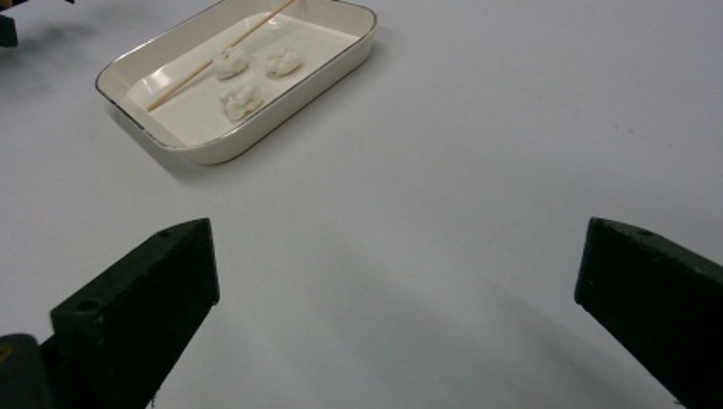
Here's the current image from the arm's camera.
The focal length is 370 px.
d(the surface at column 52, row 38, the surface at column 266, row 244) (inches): 15.1
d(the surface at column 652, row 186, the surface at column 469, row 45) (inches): 5.1
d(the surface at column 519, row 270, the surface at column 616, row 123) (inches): 3.5
